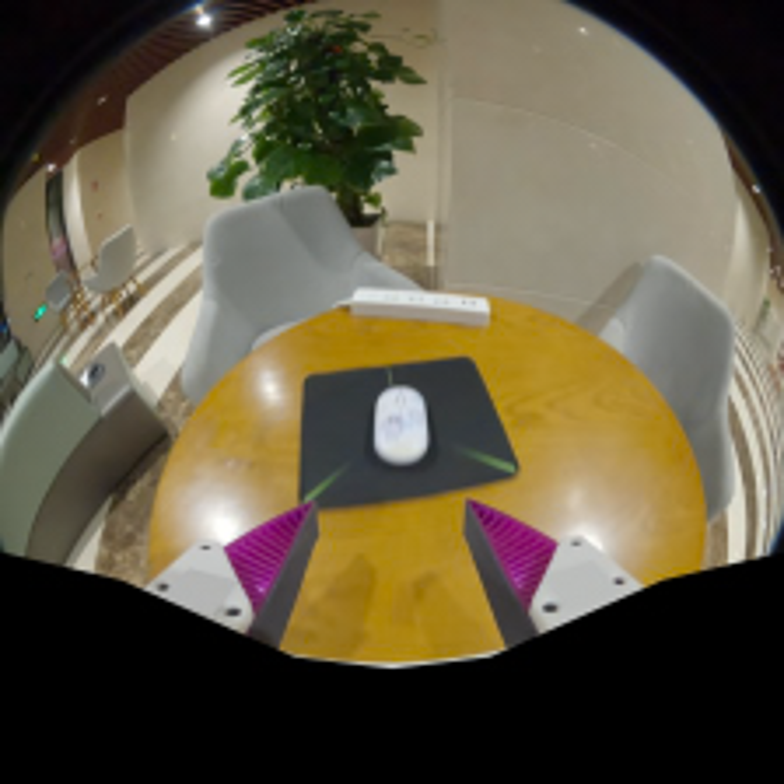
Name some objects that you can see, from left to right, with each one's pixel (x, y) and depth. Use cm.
1. gray chair: [288, 257], 95.7 cm
2. white power strip: [379, 302], 50.8 cm
3. white computer mouse: [400, 414], 34.6 cm
4. black mouse pad: [470, 442], 35.0 cm

